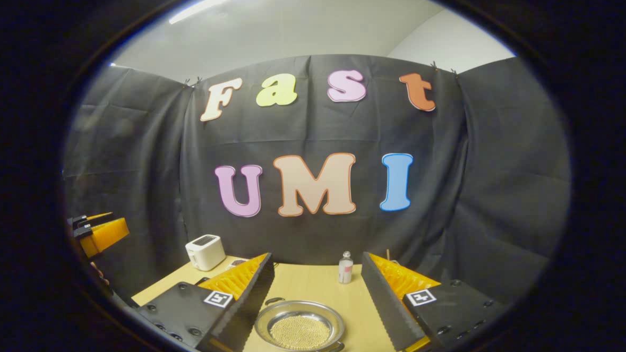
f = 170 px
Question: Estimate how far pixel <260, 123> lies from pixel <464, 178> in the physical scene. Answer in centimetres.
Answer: Close to 122.0 cm.

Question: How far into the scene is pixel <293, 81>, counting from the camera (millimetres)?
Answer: It's about 857 mm away.

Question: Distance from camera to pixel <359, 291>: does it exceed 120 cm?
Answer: no

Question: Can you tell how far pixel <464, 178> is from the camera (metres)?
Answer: Maybe 0.719 m.

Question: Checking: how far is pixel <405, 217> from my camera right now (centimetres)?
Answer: 77.7 cm, roughly.

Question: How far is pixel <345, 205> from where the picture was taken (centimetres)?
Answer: Close to 78.6 cm.

